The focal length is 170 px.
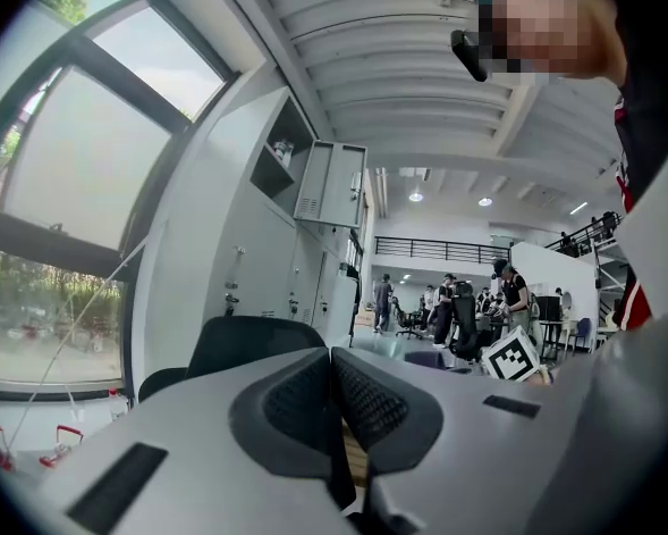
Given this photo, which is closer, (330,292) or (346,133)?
(330,292)

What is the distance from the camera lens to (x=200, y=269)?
357mm

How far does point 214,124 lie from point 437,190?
6.708 m

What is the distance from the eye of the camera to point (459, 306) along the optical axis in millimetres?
1820

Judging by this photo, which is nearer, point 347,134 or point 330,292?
point 330,292

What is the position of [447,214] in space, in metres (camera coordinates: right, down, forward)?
(4.019, -1.871, 5.300)

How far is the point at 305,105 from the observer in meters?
1.229

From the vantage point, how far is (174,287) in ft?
1.285

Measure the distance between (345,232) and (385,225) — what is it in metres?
5.127

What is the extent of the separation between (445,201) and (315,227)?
20.989ft

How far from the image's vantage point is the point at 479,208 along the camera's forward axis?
193.42 inches

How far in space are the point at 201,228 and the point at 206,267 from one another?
128 mm

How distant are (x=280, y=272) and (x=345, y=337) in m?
1.120

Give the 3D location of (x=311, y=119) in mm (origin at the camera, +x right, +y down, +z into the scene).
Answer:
(-226, -1486, 1397)

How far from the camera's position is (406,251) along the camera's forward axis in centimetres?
574.7

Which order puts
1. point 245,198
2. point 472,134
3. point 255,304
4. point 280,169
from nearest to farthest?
point 245,198 < point 255,304 < point 280,169 < point 472,134

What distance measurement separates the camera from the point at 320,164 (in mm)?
704

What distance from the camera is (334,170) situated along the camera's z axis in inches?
27.45

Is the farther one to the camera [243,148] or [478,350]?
[478,350]

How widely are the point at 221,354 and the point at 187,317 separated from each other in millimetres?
157

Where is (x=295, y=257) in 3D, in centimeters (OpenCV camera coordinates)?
(-15.7, -4.1, 68.5)

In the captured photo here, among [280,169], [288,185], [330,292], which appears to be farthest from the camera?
[330,292]

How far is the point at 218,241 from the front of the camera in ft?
1.158
